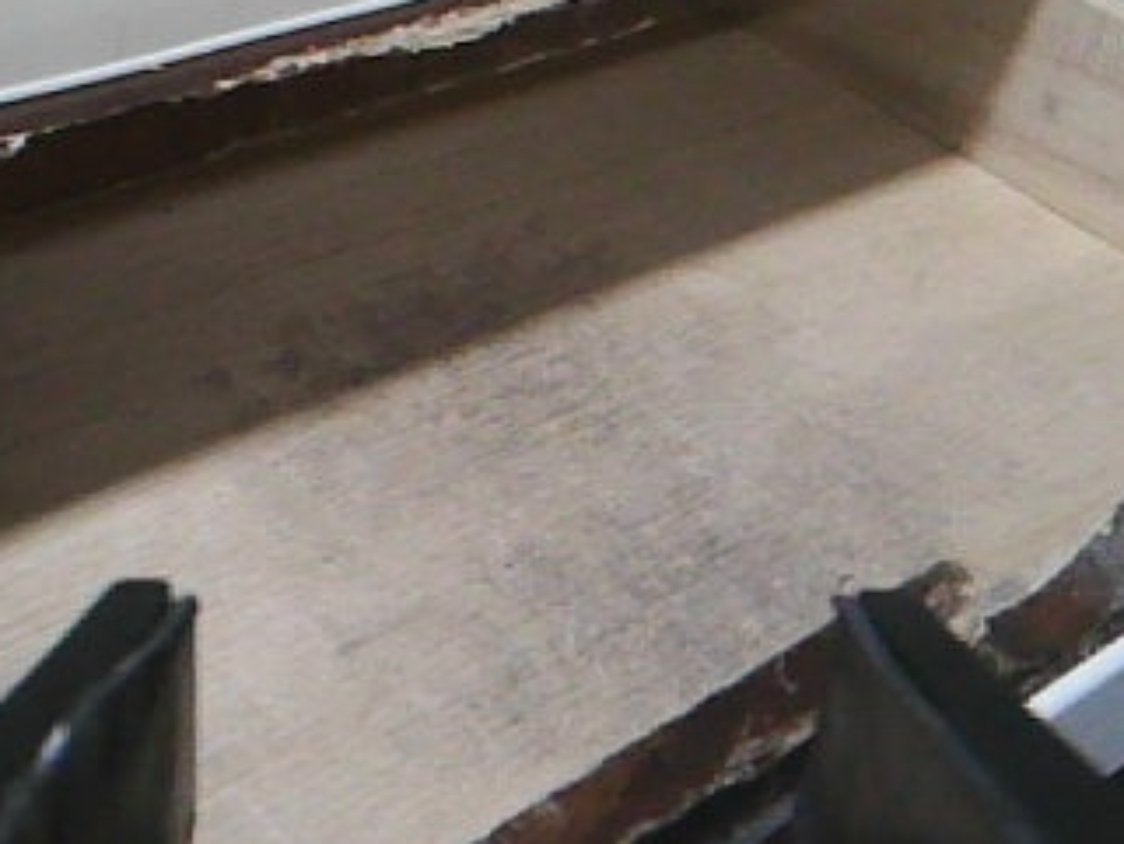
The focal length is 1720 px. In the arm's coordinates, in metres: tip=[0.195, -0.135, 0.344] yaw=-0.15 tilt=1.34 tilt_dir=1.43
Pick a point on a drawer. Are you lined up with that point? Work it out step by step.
Drawer: at (512, 400)
Where the gripper would land, going straight down: below the picture
Error right in the picture ≈ 0.004 m
Error up in the picture ≈ 0.181 m
Picture right, in the arm's axes = (cos(yaw), sin(yaw)) = (cos(-0.15), sin(-0.15)) = (0.989, -0.149)
Picture up, in the arm's axes = (-sin(yaw), cos(yaw)) = (0.149, 0.989)
Move = error right × picture right + error up × picture up = 0.004 × (0.989, -0.149) + 0.181 × (0.149, 0.989) = (0.031, 0.178) m
Goal = tip + move = (0.195, -0.135) + (0.031, 0.178) = (0.226, 0.043) m
Length of the move = √(0.031² + 0.178²) = 0.181 m
Lined up (within 0.02 m)? 0.181 ≥ 0.02, so no
